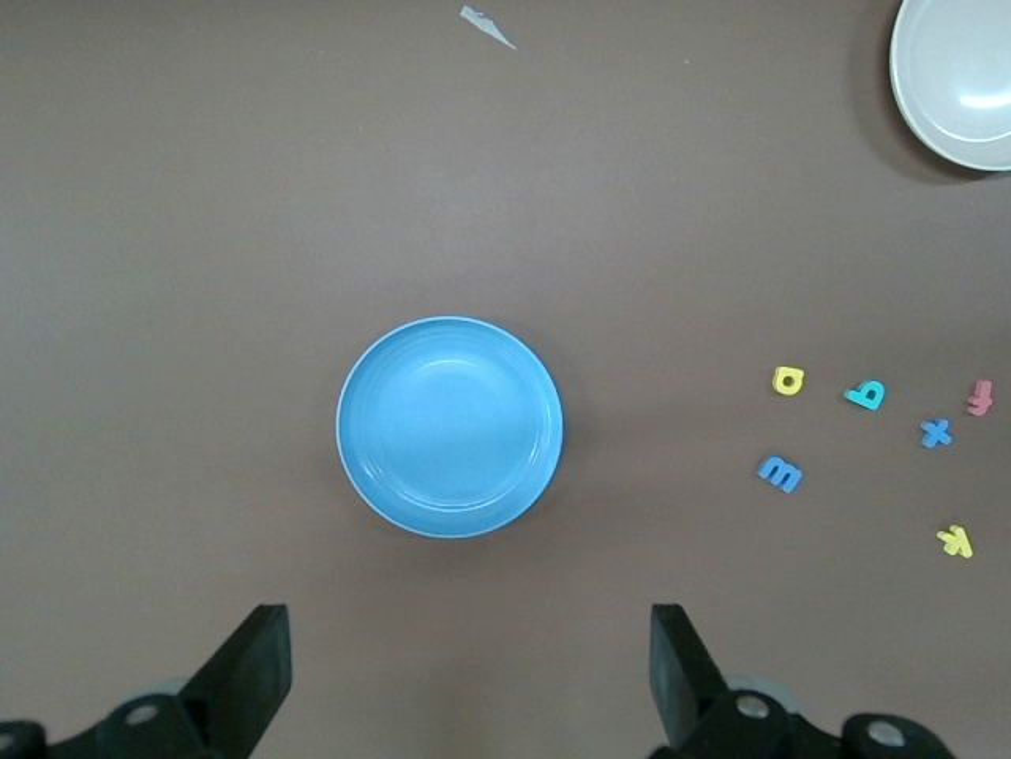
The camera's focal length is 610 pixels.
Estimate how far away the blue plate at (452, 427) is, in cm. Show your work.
Actual size ≈ 19.8 cm
Edge pixels: (335, 427), (563, 427)
Apparent size = 563 - 335 = 228 px
Distance = focal length × actual size / apparent size = 610 × 19.8 / 228 = 53.0 cm
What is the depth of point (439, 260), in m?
0.540
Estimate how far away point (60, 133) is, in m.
0.517
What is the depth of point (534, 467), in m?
0.550
